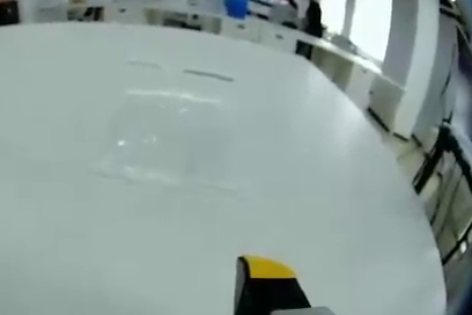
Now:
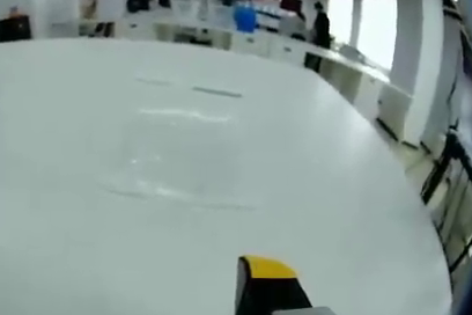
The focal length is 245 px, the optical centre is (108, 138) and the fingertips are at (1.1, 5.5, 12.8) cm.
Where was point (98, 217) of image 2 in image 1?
[88, 204]
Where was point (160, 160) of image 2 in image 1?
[149, 143]
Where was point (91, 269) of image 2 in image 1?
[83, 259]
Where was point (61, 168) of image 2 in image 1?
[50, 154]
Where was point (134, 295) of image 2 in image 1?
[128, 286]
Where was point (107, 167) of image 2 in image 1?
[96, 152]
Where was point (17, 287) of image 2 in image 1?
[15, 282]
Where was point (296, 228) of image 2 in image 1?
[288, 217]
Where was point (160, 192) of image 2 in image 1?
[150, 177]
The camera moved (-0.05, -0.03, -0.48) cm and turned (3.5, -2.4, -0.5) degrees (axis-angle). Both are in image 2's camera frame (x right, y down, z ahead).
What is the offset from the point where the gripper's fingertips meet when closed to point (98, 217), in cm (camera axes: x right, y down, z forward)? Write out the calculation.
Match in image 1: (88, 204)
Lens distortion: small
Without the rotation = (88, 204) rotated by (-3.5, 2.4, 0.5) degrees = (97, 220)
Parallax in y = 220 - 217 = 3 px, too small to triangulate
Depth by eye ≈ 23.4 cm
Right of the camera ≈ -0.9 cm
Down from the camera ≈ 7.8 cm
From the fingertips = (right, down, depth) - fingertips = (-0.9, 7.8, 23.4) - (1.1, 5.5, 12.8) = (-2.0, 2.3, 10.6) cm
Would closing now pinch that exact spot? no
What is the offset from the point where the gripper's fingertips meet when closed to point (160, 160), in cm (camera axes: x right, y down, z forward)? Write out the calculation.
Match in image 1: (149, 143)
Lens distortion: small
Without the rotation = (149, 143) rotated by (-3.5, 2.4, 0.5) degrees = (160, 159)
Parallax in y = 159 - 160 = -1 px, too small to triangulate
Depth by eye ≈ 31.1 cm
Right of the camera = (x - centre x) · depth / focal length = (160 - 108) · 31.1 / 245 = 6.6 cm
Down from the camera = (y - centre y) · depth / focal length = (160 - 138) · 31.1 / 245 = 2.8 cm
From the fingertips = (right, down, depth) - fingertips = (6.6, 2.8, 31.1) - (1.1, 5.5, 12.8) = (5.5, -2.7, 18.3) cm
Would closing now pinch that exact spot? no
